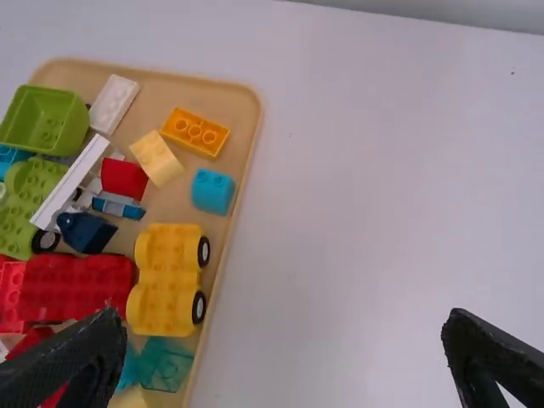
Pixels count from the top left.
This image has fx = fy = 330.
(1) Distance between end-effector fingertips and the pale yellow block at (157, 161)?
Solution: Around 26.3 cm.
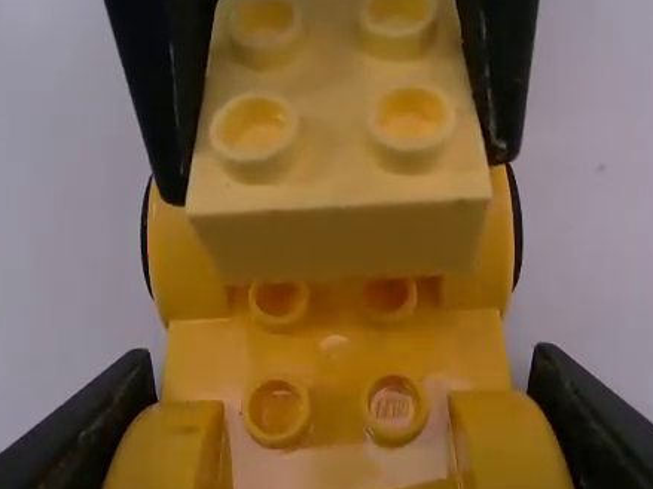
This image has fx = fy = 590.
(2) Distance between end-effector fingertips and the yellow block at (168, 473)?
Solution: Around 3.4 cm.
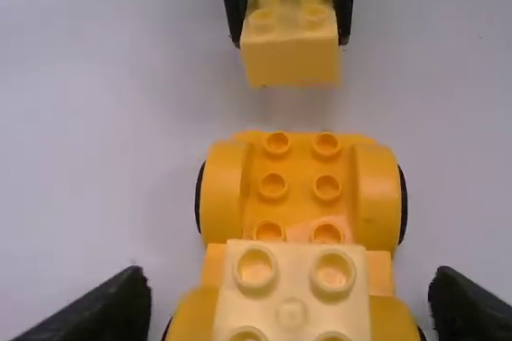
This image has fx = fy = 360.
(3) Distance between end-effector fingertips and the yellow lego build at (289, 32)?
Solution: Around 7.9 cm.
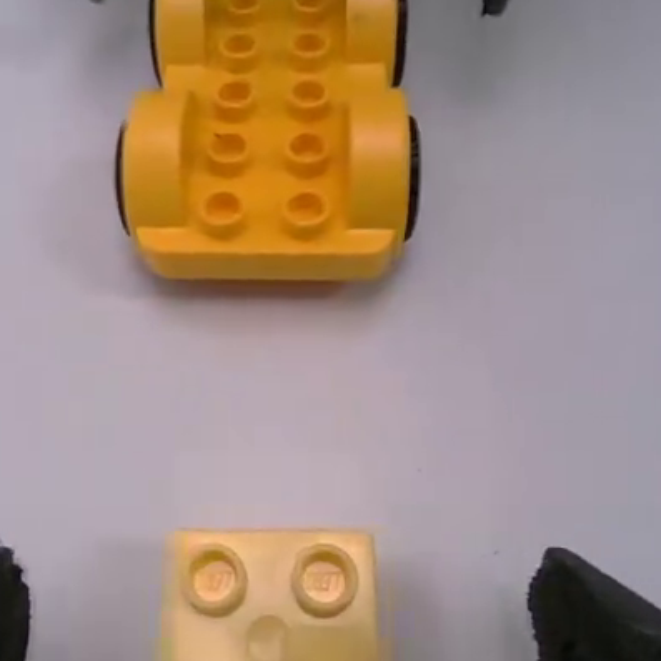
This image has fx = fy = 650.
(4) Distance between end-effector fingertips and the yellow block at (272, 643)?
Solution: Around 0.8 cm.
